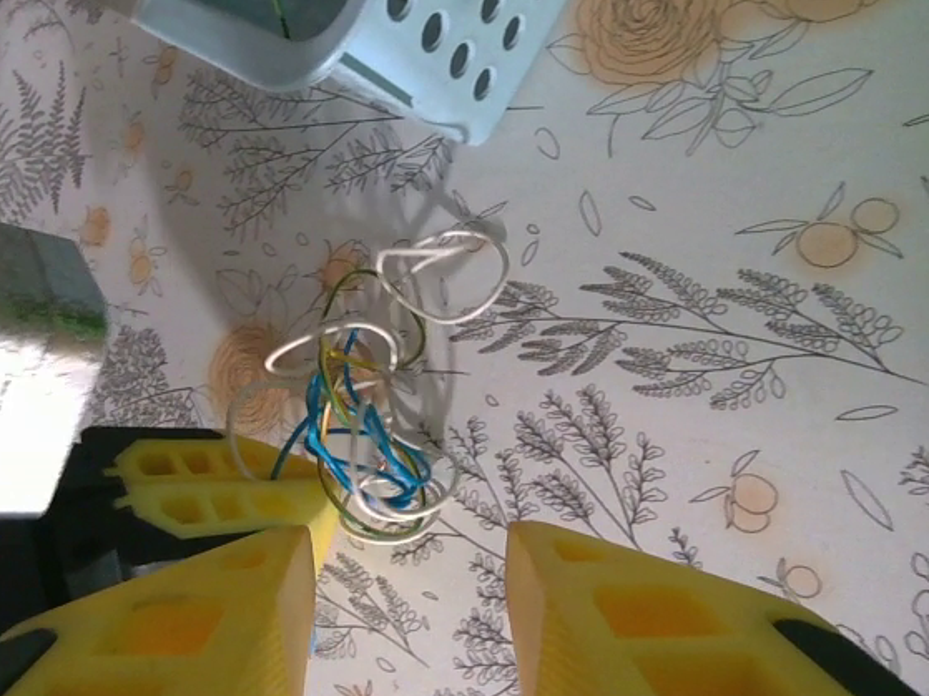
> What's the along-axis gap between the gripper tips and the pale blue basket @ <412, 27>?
8.0 cm
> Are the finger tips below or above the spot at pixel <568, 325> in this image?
below
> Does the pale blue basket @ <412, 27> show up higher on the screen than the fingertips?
yes
